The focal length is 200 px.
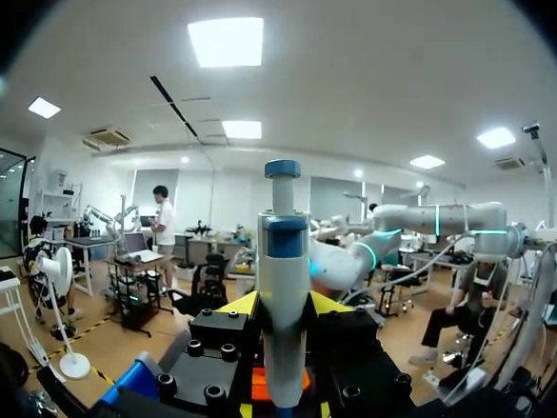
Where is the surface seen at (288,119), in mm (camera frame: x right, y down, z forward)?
(132, -1287, 2704)

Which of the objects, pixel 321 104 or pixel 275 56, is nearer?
pixel 275 56

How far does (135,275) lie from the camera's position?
2.19 meters

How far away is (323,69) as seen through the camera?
155.7 centimetres

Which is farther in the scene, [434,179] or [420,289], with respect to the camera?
[434,179]

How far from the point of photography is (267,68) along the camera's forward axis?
1.60 meters

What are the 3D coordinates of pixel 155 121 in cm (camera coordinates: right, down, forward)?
(-189.2, -137.1, 249.1)

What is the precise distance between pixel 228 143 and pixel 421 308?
173.84 inches

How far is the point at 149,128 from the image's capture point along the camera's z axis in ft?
8.76

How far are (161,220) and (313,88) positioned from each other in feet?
8.36

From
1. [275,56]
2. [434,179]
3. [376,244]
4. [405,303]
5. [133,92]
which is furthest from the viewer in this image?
[434,179]

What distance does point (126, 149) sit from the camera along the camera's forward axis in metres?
3.35

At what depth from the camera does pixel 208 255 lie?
3049 millimetres

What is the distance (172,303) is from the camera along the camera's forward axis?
155.4 centimetres

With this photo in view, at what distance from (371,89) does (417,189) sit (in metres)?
5.13

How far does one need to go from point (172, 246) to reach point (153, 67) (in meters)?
2.35

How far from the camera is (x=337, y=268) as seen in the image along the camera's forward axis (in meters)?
0.36

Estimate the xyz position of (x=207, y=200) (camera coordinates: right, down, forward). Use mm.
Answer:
(-1896, -237, 5149)

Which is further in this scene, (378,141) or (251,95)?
(378,141)

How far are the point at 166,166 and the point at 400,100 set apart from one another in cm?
528.6

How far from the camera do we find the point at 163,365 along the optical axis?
398mm

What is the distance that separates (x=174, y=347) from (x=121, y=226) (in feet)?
8.24

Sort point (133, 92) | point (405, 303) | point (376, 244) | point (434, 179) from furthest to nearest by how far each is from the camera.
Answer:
point (434, 179)
point (405, 303)
point (133, 92)
point (376, 244)
